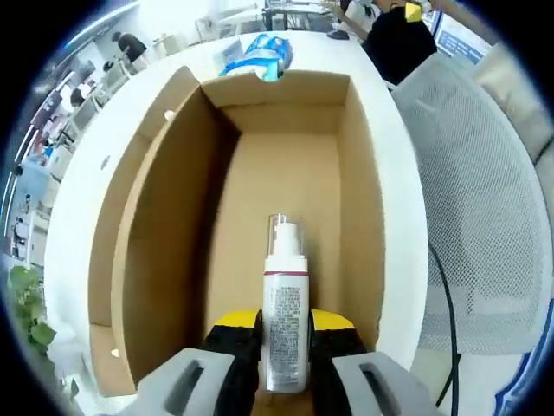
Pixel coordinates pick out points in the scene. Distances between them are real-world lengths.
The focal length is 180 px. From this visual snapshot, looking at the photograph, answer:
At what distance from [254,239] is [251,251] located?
12 mm

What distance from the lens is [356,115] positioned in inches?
4.80

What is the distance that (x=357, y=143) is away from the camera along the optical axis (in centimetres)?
12.6

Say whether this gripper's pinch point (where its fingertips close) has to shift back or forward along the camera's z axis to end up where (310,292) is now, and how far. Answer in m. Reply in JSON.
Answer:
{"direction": "forward", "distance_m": 0.034}

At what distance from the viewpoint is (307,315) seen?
0.098 metres

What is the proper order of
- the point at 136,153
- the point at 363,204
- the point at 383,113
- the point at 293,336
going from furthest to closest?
the point at 383,113 → the point at 136,153 → the point at 363,204 → the point at 293,336

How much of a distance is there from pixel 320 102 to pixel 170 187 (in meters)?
0.166

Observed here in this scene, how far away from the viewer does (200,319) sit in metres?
0.155

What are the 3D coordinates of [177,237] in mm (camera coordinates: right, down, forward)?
(-96, 11, 142)

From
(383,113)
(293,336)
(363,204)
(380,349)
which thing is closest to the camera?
(293,336)

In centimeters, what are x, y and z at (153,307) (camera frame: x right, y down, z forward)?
(-10.6, 6.6, 10.8)

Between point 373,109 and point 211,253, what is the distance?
309mm

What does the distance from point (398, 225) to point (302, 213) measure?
0.354ft

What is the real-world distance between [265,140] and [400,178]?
17.5cm

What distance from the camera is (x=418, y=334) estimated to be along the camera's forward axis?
5.38 inches

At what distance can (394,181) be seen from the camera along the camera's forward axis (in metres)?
0.187

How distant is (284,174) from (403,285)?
0.177 meters

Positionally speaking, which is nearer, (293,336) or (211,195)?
(293,336)

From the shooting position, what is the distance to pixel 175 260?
0.139m

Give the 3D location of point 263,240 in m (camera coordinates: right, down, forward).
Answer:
(-0.021, 0.014, 0.175)

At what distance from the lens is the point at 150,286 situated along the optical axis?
0.107 metres

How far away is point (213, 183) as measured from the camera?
0.628ft

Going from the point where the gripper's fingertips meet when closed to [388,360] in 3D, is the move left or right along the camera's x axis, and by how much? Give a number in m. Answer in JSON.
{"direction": "right", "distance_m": 0.042}

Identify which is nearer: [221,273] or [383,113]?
[221,273]

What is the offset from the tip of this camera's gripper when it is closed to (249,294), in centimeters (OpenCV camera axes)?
(-3.1, 1.4, 3.7)

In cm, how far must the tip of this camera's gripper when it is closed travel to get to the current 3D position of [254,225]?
8.0

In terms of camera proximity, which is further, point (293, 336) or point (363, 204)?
point (363, 204)
